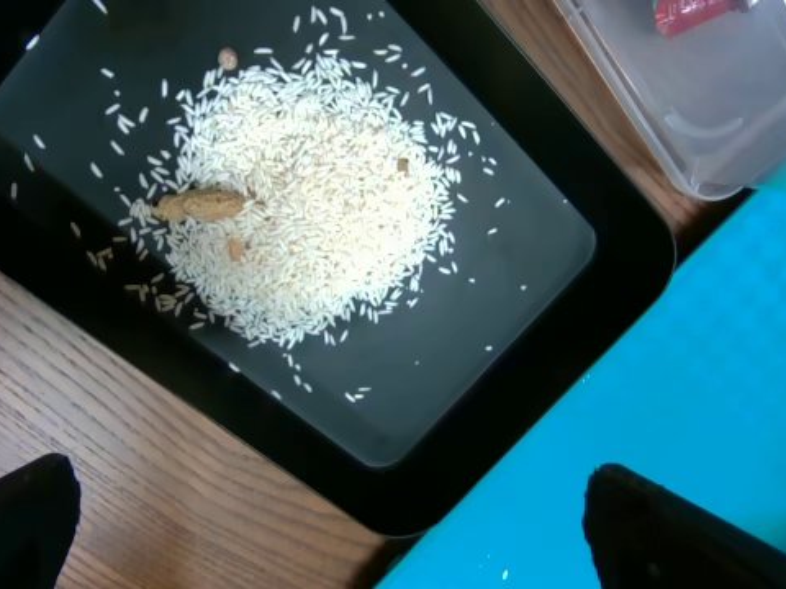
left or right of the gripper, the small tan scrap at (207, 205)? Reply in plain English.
Should be left.
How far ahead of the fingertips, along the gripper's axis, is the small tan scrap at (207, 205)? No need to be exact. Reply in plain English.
Still 6 in.
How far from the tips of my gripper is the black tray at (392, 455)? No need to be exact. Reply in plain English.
I estimate 8 in.
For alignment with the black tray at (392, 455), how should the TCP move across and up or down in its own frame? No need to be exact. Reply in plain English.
Move 1 in to the right and 5 in down.
